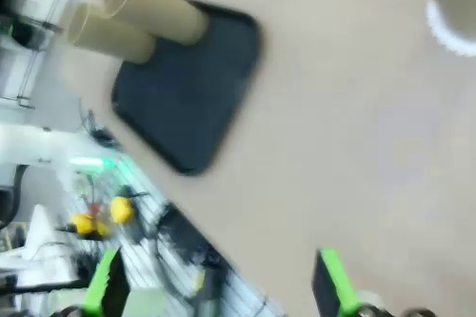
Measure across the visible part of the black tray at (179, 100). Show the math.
Real span ≈ 26.2 cm
Edges: (150, 146), (220, 7)
Span in pixels = sqrt((220 - 150)^2 + (146 - 7)^2) = 156 px
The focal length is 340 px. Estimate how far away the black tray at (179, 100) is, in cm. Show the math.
Distance from the camera = focal length * real span / span in pixels = 340 * 26.2 / 156 = 57.1 cm
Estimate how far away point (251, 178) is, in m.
0.446
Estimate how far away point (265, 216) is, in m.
0.425
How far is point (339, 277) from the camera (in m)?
0.110
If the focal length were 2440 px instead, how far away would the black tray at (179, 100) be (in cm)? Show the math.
Distance from the camera = focal length * real span / span in pixels = 2440 * 26.2 / 156 = 409.8 cm
